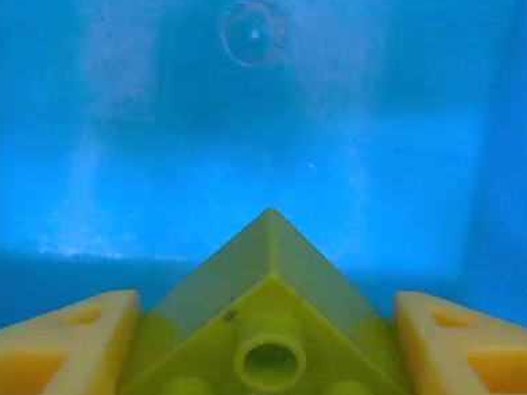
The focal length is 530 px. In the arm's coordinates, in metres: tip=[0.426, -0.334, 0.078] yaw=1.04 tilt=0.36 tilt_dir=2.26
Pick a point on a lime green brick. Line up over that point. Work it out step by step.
Lime green brick: pixel (272, 272)
Spot straight below the gripper: (266, 323)
Error right in the picture ~ -0.002 m
Error up in the picture ~ 0.016 m
Picture right, in the arm's axes = (cos(yaw), sin(yaw)) = (cos(1.04), sin(1.04)) = (0.506, 0.862)
Picture up, in the arm's axes = (-sin(yaw), cos(yaw)) = (-0.862, 0.506)
Move = error right * picture right + error up * picture up = -0.002 * (0.506, 0.862) + 0.016 * (-0.862, 0.506) = (-0.015, 0.006) m
New position = tip + move = (0.426, -0.334) + (-0.015, 0.006) = (0.411, -0.328) m
Distance to move = sqrt((-0.015)**2 + 0.006**2) = 0.016 m
Lined up before moving (within 0.02 m)? 0.016 < 0.02, so yes
